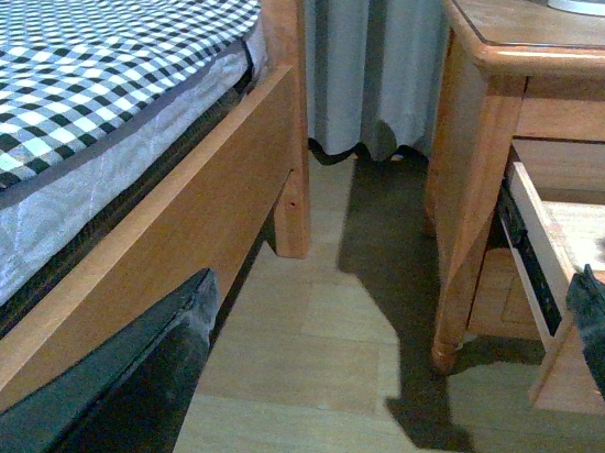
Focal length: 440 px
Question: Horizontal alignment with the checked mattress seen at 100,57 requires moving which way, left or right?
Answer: In this image, the checked mattress seen at 100,57 sits on the gripper's left.

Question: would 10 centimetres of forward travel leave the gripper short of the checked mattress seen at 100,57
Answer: Yes.

